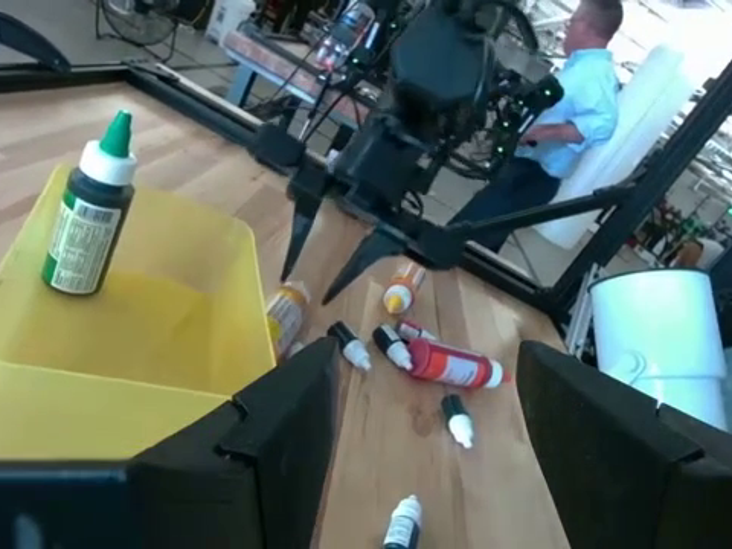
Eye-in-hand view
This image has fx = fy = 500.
Q1. what depth is pixel [519, 417] at
(A) 23 centimetres
(B) 33 centimetres
(C) 47 centimetres
(D) 16 centimetres
A1. (C)

Q2. What's the 3D distance pixel [478, 331] to pixel [519, 417]?
(A) 14 centimetres
(B) 33 centimetres
(C) 22 centimetres
(D) 50 centimetres
A2. (A)

Q3. Could you figure out which of pixel [706, 397] and pixel [314, 424] is farther away?
(A) pixel [706, 397]
(B) pixel [314, 424]
A3. (A)

Q4. What's the distance to pixel [269, 234] from the camera position?
(A) 23 centimetres
(B) 35 centimetres
(C) 54 centimetres
A4. (C)

Q5. Pixel [478, 331] or pixel [109, 276], which one's closer?
(A) pixel [109, 276]
(B) pixel [478, 331]
A5. (A)

Q6. Between pixel [679, 92] and pixel [109, 276], how far is it?
(A) 337 centimetres
(B) 98 centimetres
(C) 182 centimetres
A6. (A)

